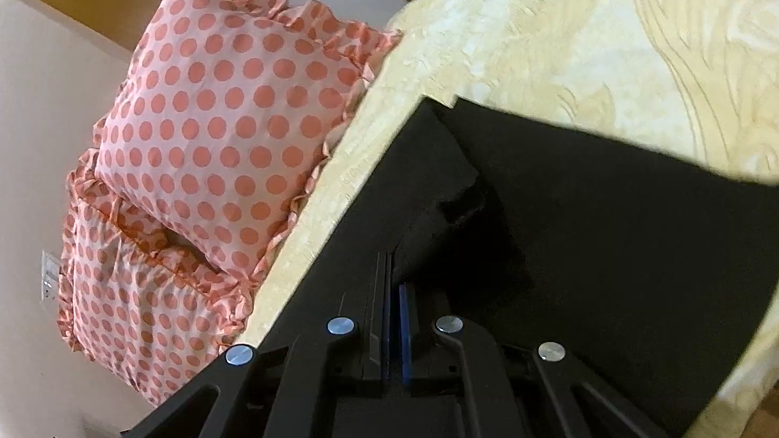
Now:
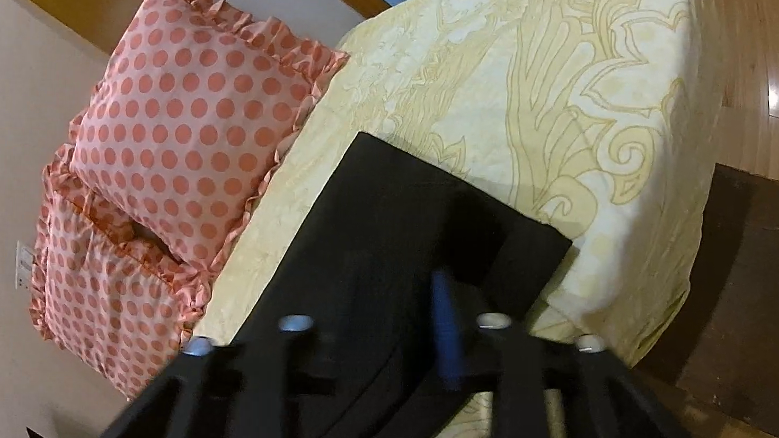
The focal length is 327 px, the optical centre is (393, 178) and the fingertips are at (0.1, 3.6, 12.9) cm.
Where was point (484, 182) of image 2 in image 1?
[653, 140]
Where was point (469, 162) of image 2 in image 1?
[621, 116]
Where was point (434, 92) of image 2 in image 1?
[539, 44]
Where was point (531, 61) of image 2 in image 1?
out of view
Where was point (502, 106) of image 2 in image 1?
[645, 46]
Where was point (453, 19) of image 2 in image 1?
out of view
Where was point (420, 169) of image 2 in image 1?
[544, 135]
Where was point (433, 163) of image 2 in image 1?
[563, 124]
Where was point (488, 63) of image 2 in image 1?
[605, 5]
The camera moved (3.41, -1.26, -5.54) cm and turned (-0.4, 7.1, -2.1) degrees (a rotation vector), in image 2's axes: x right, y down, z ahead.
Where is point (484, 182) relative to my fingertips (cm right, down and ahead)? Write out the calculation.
Same point in image 1: (653, 140)
Lens distortion: too large to triangulate
Depth by eye ~ 14.8 cm
Right of the camera = (x - centre x) * depth / focal length = (484 - 393) * 14.8 / 327 = 4.1 cm
Down from the camera = (y - centre y) * depth / focal length = (182 - 178) * 14.8 / 327 = 0.2 cm
From the fingertips = (right, down, depth) - fingertips = (4.1, 0.2, 14.8) - (0.1, 3.6, 12.9) = (4.0, -3.4, 1.9) cm
If I closed now, would that point be between the fingertips? no
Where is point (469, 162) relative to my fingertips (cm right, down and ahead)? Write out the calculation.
Same point in image 1: (621, 116)
Lens distortion: too large to triangulate
Depth by eye ~ 16.1 cm
Right of the camera = (x - centre x) * depth / focal length = (469 - 393) * 16.1 / 327 = 3.7 cm
Down from the camera = (y - centre y) * depth / focal length = (162 - 178) * 16.1 / 327 = -0.8 cm
From the fingertips = (right, down, depth) - fingertips = (3.7, -0.8, 16.1) - (0.1, 3.6, 12.9) = (3.6, -4.4, 3.2) cm
If I closed now, would that point be between the fingertips? no
